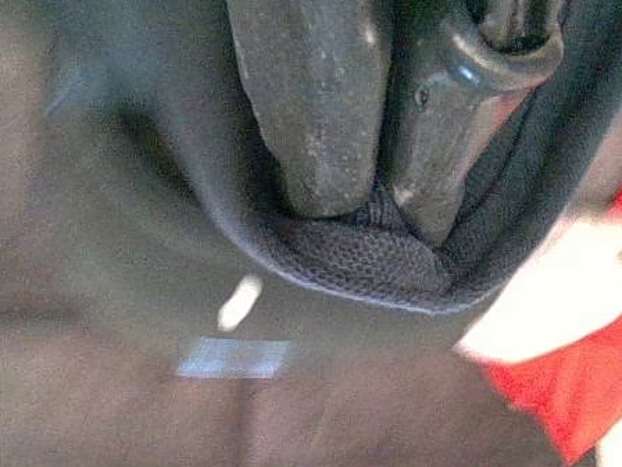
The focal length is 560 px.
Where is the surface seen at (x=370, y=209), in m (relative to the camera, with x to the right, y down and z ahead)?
(0.009, -0.003, 0.082)

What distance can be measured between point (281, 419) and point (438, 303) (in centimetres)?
90.5

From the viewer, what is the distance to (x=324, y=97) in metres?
0.062

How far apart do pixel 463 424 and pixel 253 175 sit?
95.5 centimetres

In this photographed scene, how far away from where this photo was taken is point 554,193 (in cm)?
9.1

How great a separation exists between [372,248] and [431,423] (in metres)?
0.930

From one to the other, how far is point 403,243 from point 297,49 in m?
0.034

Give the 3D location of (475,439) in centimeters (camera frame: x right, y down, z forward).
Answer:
(27.7, 34.8, 91.9)

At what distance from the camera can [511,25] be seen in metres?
0.059

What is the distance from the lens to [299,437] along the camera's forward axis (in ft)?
3.008

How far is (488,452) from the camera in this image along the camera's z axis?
0.907 metres

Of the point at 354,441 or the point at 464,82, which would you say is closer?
the point at 464,82

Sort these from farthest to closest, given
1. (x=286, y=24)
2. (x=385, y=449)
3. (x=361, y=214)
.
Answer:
(x=385, y=449), (x=361, y=214), (x=286, y=24)

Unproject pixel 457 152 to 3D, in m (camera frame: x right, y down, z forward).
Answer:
(0.018, -0.010, 0.070)

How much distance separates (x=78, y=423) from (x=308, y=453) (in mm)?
374

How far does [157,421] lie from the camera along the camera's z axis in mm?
874

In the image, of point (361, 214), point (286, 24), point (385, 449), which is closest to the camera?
point (286, 24)

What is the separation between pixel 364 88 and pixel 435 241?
0.116ft

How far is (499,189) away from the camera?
0.096m

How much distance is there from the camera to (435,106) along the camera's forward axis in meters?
0.063

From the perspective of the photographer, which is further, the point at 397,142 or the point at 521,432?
the point at 521,432

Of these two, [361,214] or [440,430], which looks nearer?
[361,214]

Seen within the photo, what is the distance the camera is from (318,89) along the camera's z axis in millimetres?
62
